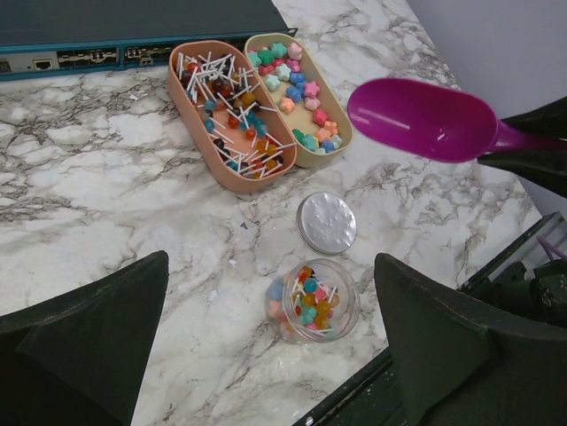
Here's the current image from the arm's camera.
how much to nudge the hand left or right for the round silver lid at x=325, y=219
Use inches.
Something like 2.2 inches right.
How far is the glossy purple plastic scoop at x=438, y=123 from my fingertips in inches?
About 9.0 inches from the glossy purple plastic scoop at x=438, y=123.
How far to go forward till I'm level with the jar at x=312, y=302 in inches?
Approx. 3.3 inches.
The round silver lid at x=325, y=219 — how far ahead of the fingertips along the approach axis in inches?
7.9 inches forward.
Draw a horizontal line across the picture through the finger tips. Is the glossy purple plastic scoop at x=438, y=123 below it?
No.
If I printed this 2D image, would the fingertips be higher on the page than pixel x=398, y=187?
No.
